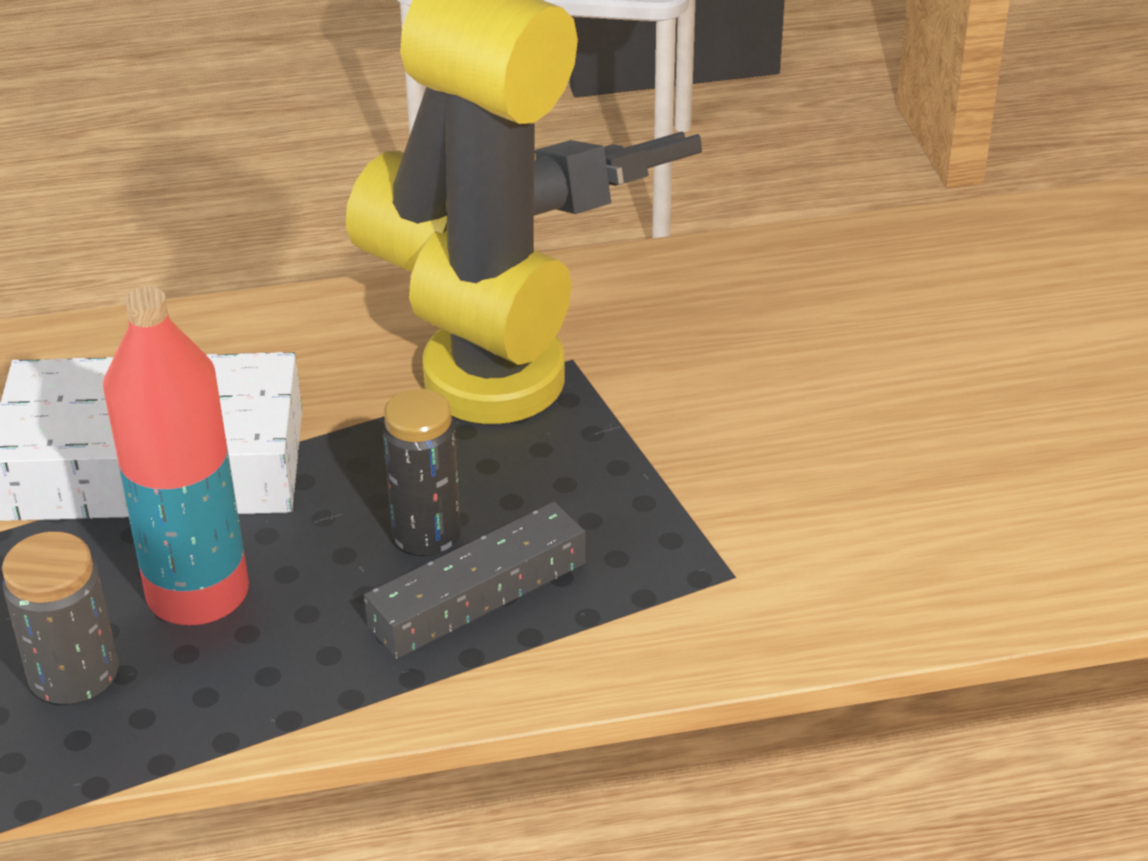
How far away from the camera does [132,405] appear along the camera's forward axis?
1.609 m

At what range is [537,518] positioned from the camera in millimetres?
1798

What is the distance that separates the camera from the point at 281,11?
3.923 meters

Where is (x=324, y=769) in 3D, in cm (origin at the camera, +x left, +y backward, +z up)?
(19.6, -164.5, -26.7)

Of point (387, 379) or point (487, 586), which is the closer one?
point (487, 586)

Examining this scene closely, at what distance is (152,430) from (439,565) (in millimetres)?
278

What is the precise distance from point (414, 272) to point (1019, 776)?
3.510 ft

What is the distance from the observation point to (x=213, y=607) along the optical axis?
5.755 ft

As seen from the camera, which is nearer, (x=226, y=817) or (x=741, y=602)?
(x=741, y=602)

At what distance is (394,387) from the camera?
199.6 cm

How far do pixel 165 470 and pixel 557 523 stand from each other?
0.343 meters

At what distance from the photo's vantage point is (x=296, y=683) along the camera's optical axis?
170.9 cm

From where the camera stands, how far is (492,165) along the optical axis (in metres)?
1.801

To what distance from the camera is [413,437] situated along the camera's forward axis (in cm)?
172.8

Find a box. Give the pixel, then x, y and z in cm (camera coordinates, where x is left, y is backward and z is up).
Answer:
(474, 579), at (8.3, -174.2, -12.4)

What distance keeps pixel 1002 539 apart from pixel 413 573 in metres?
0.516

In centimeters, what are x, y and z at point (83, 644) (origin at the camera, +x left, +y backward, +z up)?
(38.8, -165.3, -16.9)

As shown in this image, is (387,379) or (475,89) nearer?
(475,89)
